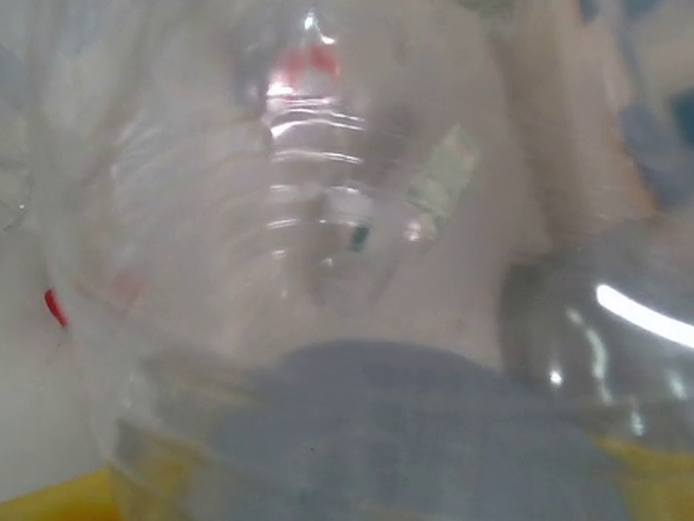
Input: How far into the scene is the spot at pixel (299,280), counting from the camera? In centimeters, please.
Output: 21.9 centimeters
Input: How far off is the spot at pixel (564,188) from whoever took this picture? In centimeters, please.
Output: 23.5 centimeters
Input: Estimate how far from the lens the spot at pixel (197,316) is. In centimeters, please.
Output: 20.9 centimeters
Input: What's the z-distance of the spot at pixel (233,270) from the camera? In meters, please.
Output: 0.219 meters
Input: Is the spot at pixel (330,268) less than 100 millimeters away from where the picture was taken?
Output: No
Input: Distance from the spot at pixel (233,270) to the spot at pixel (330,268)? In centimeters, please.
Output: 3.6 centimeters
